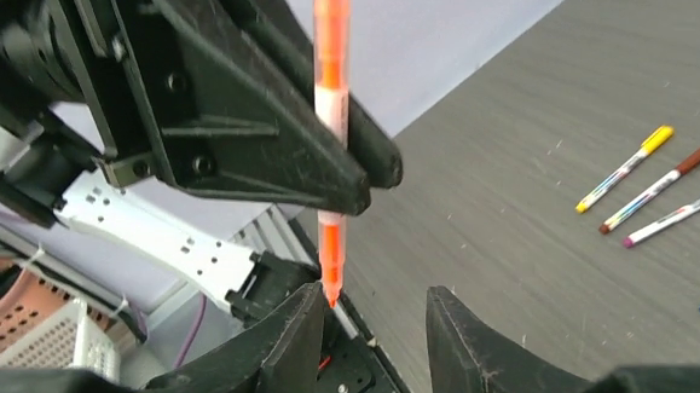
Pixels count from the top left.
**Question:** Distance, please: fingertips to the orange pen near (334, 247). Answer in cm. Answer in JSON.
**Answer:** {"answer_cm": 3.2}

